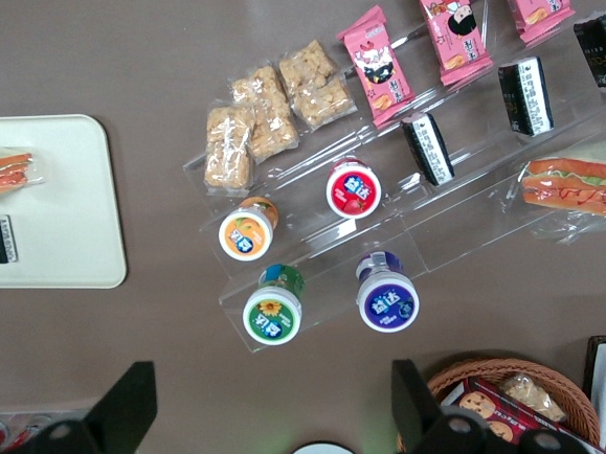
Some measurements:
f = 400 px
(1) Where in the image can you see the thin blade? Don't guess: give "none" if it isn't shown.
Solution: none
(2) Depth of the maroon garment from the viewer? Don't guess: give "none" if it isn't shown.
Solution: none
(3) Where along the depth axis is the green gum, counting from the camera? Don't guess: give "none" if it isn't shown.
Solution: 376mm
